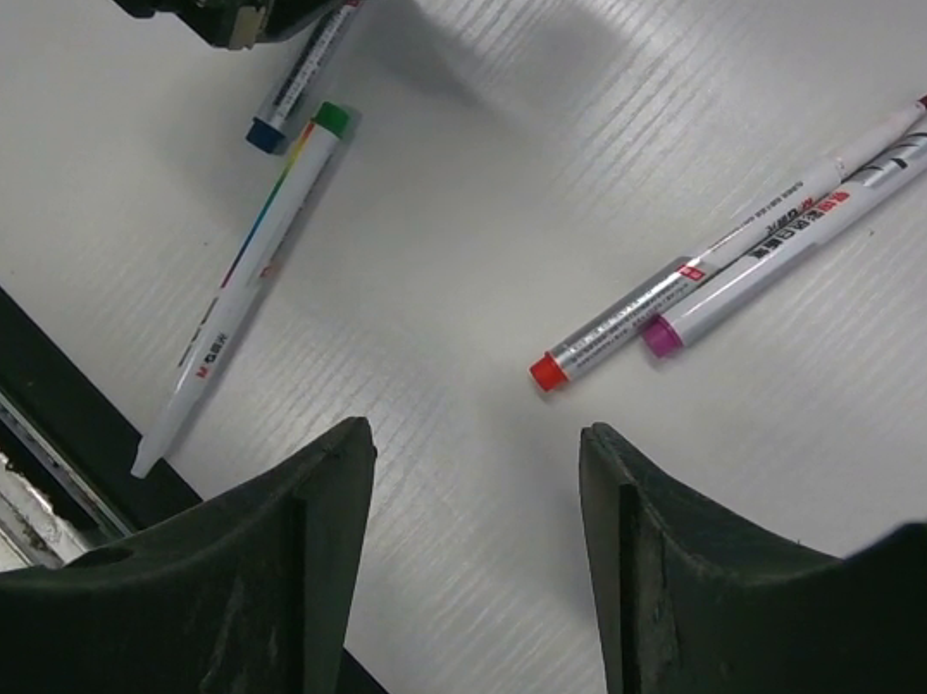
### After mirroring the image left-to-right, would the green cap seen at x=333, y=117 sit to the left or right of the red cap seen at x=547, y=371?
right

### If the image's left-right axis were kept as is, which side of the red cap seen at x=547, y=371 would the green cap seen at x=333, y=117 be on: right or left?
left

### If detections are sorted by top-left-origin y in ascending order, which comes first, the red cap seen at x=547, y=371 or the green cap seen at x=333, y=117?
the green cap

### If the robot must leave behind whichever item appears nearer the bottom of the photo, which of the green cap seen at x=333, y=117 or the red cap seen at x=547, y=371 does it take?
the green cap

